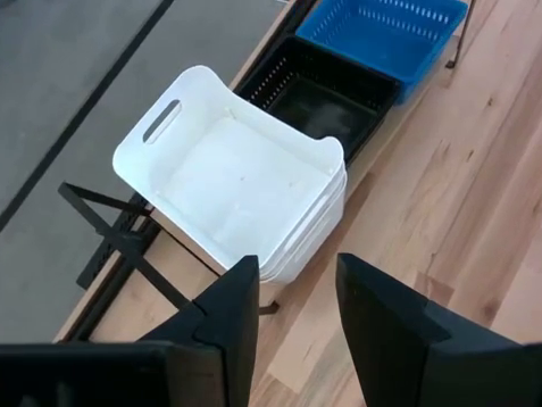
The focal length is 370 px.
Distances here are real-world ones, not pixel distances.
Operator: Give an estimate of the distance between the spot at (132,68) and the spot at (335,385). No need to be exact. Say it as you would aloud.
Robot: one thousand nine hundred thirteen millimetres
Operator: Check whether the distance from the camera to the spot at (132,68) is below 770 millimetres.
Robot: nope
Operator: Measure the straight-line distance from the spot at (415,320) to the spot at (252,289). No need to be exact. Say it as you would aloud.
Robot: thirty-five millimetres
